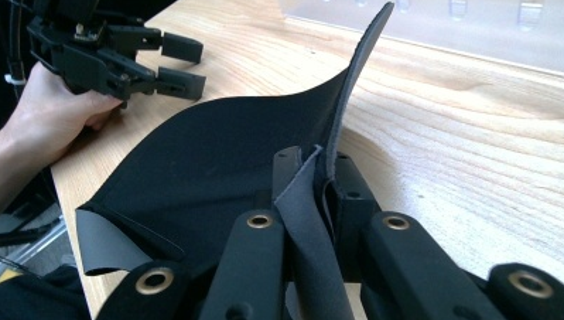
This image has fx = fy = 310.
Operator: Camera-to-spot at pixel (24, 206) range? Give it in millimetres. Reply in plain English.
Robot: Approximately 1510 millimeters.
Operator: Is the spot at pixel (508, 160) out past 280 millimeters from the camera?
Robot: no
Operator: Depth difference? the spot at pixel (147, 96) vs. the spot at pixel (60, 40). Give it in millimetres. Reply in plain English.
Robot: 107 millimeters more distance.
